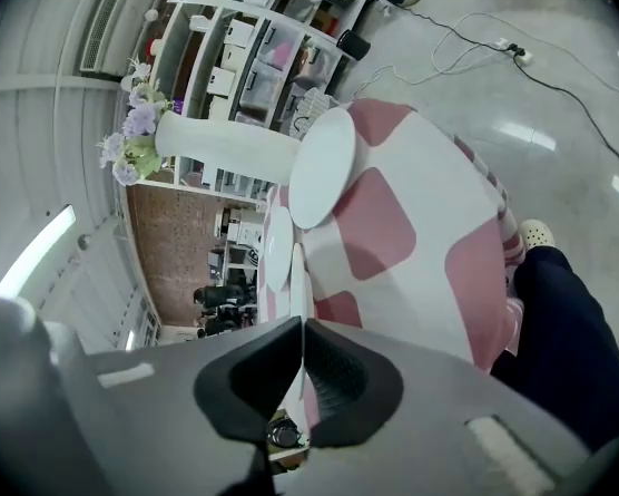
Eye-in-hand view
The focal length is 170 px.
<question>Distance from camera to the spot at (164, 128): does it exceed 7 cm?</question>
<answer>Yes</answer>
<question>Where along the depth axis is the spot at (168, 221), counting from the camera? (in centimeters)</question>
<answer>225 cm</answer>
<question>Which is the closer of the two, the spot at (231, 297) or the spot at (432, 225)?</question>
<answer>The spot at (432, 225)</answer>
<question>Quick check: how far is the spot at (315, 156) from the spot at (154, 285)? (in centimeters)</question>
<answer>446 cm</answer>
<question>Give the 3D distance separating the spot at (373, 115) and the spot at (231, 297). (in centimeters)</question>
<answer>273 cm</answer>
